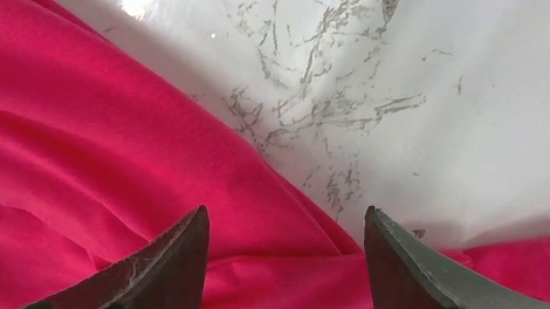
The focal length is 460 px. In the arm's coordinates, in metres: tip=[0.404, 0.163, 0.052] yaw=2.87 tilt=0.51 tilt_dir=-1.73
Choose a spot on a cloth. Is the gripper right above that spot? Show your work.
Cloth: at (63, 156)
Spot straight below the gripper: (289, 195)
Error right in the image: about -0.081 m
Error up in the image: about 0.016 m
Image right, in the arm's axes = (cos(yaw), sin(yaw)) = (cos(2.87), sin(2.87)) = (-0.963, 0.268)
Image up, in the arm's axes = (-sin(yaw), cos(yaw)) = (-0.268, -0.963)
Move = error right * image right + error up * image up = -0.081 * (-0.963, 0.268) + 0.016 * (-0.268, -0.963) = (0.074, -0.037) m
New position = tip + move = (0.404, 0.163) + (0.074, -0.037) = (0.478, 0.126) m
Distance to move = sqrt(0.074^2 + (-0.037)^2) = 0.083 m
Lined up (within 0.02 m)? 0.083 >= 0.02, so no
